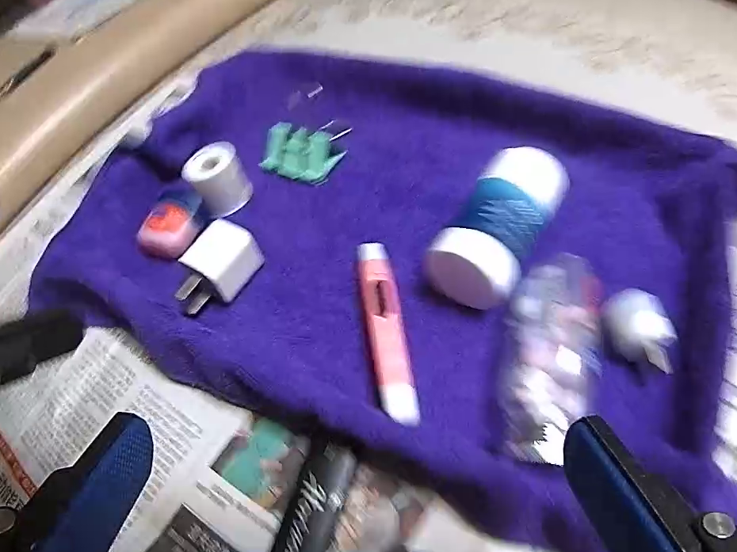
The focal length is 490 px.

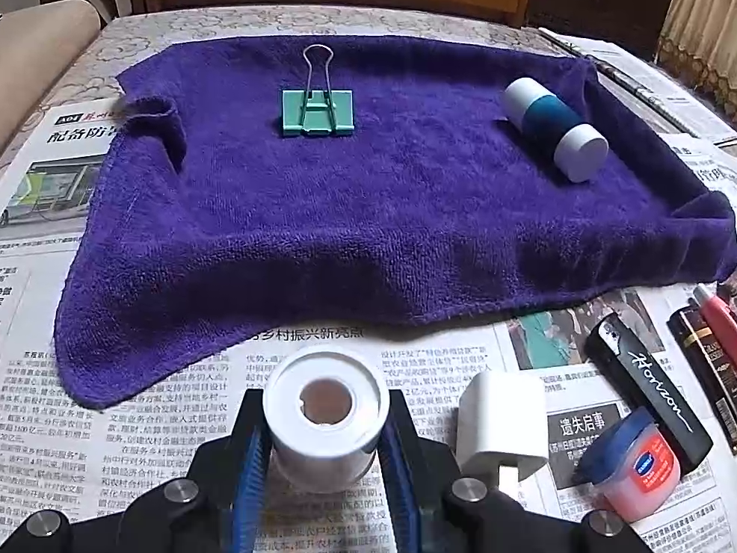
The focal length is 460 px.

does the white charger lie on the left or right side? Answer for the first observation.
left
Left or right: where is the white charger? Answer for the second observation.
right
